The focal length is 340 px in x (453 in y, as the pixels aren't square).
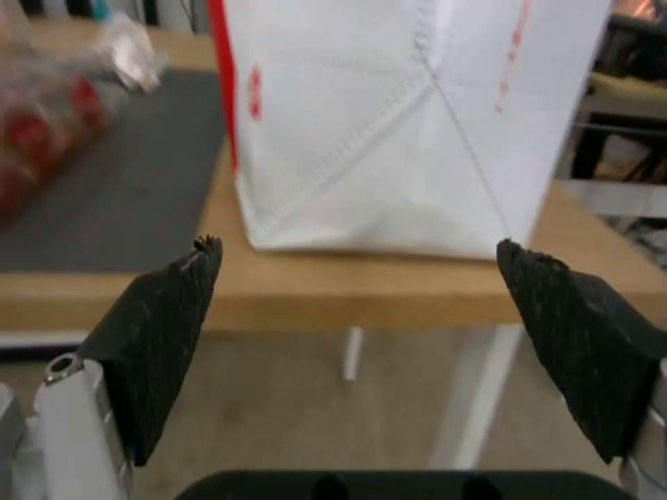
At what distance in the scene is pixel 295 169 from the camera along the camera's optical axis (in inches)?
8.63

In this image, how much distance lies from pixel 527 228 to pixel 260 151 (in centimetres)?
19.5

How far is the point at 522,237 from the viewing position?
24.7 cm

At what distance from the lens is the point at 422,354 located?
1.31 metres

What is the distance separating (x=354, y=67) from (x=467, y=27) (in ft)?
0.21

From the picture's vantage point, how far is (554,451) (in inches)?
39.40

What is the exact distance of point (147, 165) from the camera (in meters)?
0.31

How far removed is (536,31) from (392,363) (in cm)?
115.2

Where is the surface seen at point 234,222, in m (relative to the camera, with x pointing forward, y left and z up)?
(0.268, 0.080, 0.016)

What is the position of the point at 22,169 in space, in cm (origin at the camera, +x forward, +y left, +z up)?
(24.2, 22.7, 4.4)

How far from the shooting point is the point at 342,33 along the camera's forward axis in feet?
0.62

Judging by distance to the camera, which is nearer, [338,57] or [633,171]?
[338,57]

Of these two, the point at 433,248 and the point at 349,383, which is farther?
the point at 349,383

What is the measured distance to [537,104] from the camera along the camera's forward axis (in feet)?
0.68

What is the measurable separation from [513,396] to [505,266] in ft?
3.88

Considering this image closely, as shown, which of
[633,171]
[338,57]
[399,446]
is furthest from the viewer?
[633,171]

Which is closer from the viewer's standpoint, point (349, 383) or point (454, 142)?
point (454, 142)

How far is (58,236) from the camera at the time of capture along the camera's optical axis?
232 millimetres

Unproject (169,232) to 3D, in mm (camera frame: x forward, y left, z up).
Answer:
(250, 123, 9)

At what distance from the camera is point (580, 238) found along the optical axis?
306 millimetres

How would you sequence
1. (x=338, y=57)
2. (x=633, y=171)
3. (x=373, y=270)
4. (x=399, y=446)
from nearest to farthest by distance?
(x=338, y=57)
(x=373, y=270)
(x=399, y=446)
(x=633, y=171)

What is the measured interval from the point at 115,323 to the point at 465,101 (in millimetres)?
196

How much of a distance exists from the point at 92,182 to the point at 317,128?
20.7cm
